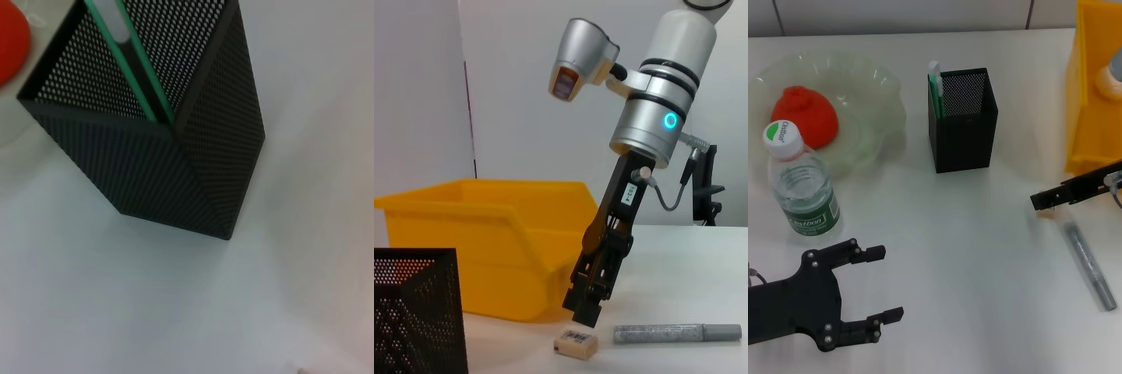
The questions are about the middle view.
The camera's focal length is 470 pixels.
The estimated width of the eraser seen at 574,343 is 2 centimeters.
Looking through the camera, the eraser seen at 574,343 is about 40 centimeters away.
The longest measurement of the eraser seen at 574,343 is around 4 centimeters.
